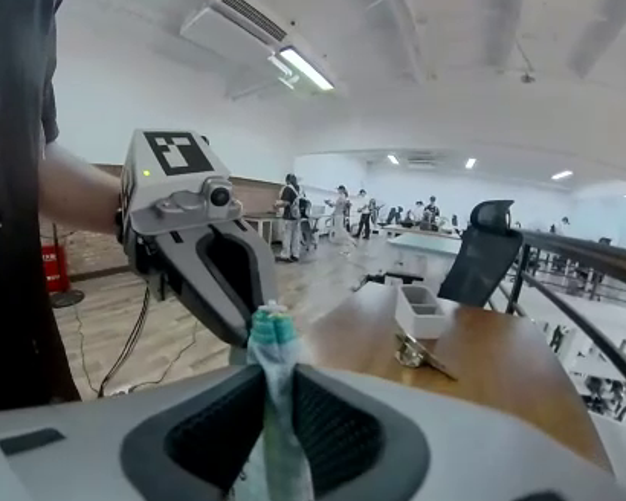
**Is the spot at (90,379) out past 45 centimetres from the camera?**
yes

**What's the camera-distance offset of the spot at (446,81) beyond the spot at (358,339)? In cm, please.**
263.3 centimetres

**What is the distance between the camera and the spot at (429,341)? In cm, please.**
51.0 centimetres

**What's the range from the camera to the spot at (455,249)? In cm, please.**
190.6 centimetres

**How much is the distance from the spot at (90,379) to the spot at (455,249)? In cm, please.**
284.9 centimetres

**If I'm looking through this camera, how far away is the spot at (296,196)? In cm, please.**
350.0 centimetres

